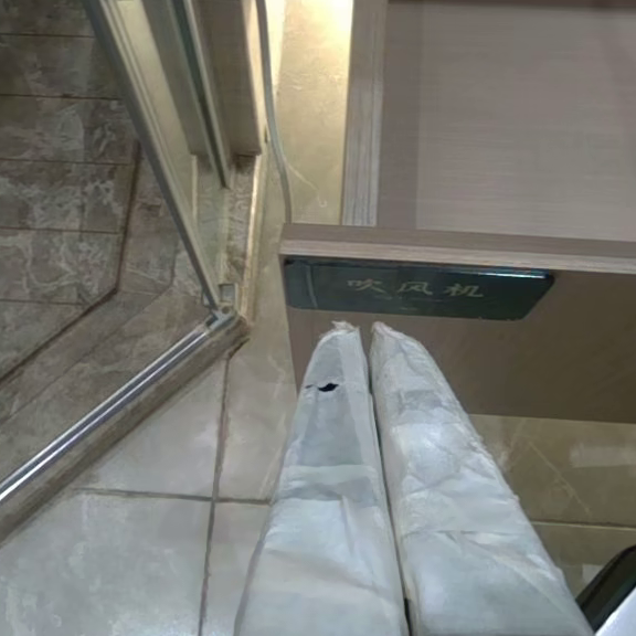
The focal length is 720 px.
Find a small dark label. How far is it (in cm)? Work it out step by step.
Location: (419, 288)
Edge pixels: (284, 281), (542, 297)
Apparent size = √((542 − 284)² + (297 − 281)²) = 258 px
Actual size ≈ 9.7 cm
Depth = focal length × actual size ÷ apparent size = 720 × 9.7 ÷ 258 = 27.1 cm
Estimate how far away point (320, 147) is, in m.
0.693
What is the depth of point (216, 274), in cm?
61.3
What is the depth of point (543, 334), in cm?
30.1
